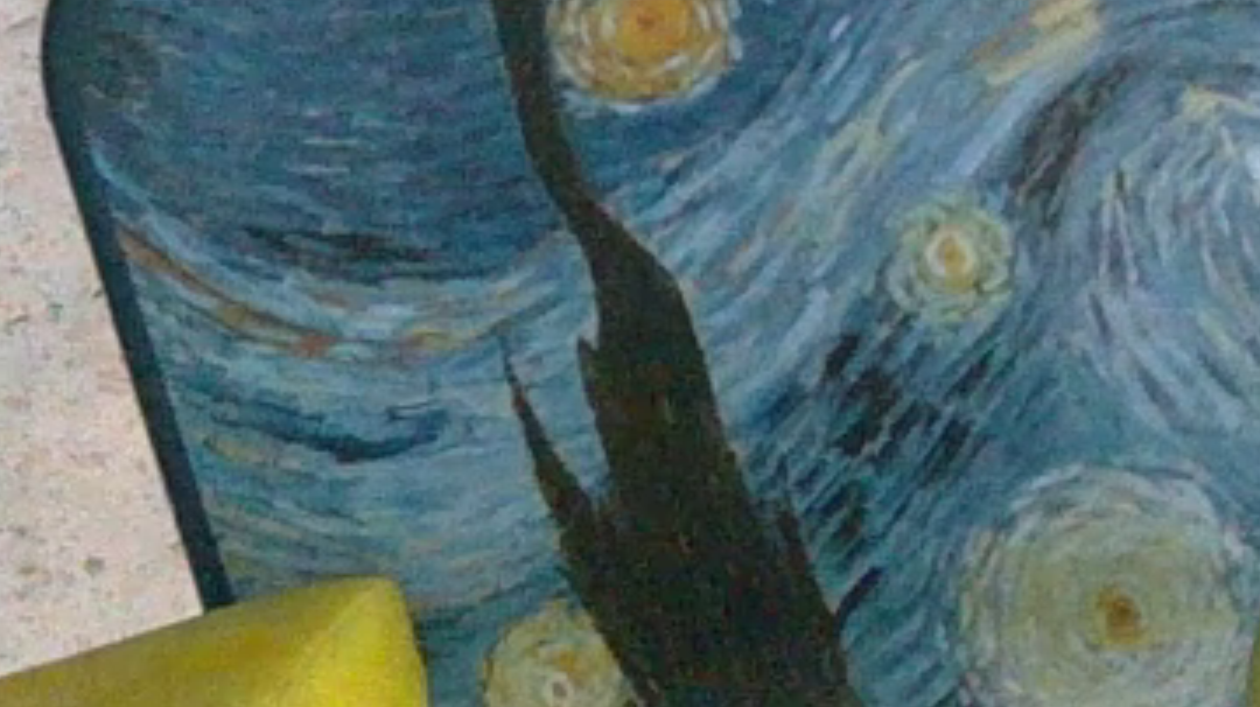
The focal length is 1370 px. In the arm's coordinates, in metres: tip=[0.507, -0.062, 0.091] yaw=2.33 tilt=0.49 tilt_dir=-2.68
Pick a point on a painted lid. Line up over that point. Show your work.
Painted lid: at (1156, 208)
Spot straight below the gripper: (813, 641)
Gap right in the image ≈ 0.025 m
Gap up in the image ≈ 0.032 m
Image right, in the arm's axes = (cos(yaw), sin(yaw)) = (cos(2.33), sin(2.33)) = (-0.688, 0.725)
Image up, in the arm's axes = (-sin(yaw), cos(yaw)) = (-0.725, -0.688)
Move = gap right × image right + gap up × image up = 0.025 × (-0.688, 0.725) + 0.032 × (-0.725, -0.688) = (-0.040, -0.004) m
Target = tip + move = (0.507, -0.062) + (-0.040, -0.004) = (0.467, -0.066) m
Length of the move = √((-0.040)² + (-0.004)²) = 0.040 m
Lined up to begin with (within 0.02 m)? 0.040 ≥ 0.02, so no
